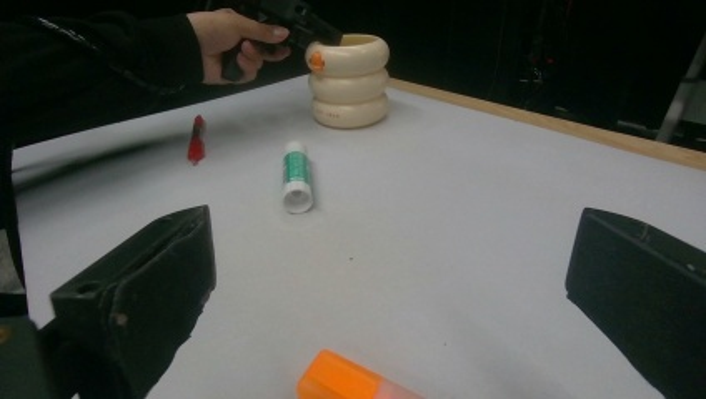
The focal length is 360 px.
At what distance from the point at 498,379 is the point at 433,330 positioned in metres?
0.041

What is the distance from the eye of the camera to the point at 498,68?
145.1cm

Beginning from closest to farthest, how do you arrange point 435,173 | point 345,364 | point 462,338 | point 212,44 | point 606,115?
1. point 345,364
2. point 462,338
3. point 435,173
4. point 212,44
5. point 606,115

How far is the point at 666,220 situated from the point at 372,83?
309 mm

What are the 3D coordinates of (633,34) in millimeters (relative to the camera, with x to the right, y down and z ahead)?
(1092, -643, 1397)

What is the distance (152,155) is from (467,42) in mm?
1373

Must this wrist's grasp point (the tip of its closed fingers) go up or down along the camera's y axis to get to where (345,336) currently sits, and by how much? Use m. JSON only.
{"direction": "down", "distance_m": 0.073}

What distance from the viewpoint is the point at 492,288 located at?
23.2 cm

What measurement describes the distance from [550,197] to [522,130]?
146 mm

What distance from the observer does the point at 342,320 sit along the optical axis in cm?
21.7

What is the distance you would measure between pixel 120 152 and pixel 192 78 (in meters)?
0.134

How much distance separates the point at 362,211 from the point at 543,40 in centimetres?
198.6

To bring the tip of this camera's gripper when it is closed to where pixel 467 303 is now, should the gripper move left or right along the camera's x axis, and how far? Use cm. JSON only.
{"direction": "right", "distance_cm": 6.2}

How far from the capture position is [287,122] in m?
0.489

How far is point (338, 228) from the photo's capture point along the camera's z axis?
0.954ft

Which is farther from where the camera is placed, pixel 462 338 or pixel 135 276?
pixel 462 338

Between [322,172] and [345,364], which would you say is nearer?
[345,364]

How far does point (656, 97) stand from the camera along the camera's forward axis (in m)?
1.429

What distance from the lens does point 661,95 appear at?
1415 mm

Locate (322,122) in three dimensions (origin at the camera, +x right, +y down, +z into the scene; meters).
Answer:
(-0.039, -0.099, 0.466)

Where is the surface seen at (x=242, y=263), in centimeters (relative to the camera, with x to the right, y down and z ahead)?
(-8.0, 4.7, 26.2)

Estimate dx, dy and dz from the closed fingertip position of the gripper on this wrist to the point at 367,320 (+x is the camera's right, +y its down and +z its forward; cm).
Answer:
(0.0, 6.6, 10.4)

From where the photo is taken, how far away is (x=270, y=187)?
35.0 centimetres

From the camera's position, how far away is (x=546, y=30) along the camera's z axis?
1826mm

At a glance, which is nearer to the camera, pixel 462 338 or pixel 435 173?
pixel 462 338

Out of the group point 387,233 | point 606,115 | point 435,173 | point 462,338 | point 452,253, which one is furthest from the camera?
point 606,115

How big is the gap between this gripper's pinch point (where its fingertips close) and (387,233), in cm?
17.2
